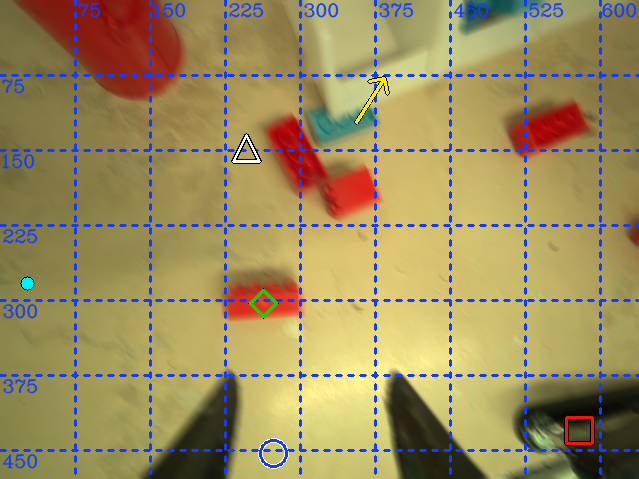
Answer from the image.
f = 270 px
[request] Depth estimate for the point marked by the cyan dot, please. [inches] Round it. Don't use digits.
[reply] nine inches
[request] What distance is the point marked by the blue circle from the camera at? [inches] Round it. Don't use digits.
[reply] ten inches
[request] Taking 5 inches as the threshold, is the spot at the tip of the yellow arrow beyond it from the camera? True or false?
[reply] true
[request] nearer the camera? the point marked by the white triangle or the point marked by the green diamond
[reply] the point marked by the green diamond
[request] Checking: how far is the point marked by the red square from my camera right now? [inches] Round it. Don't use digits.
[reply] ten inches
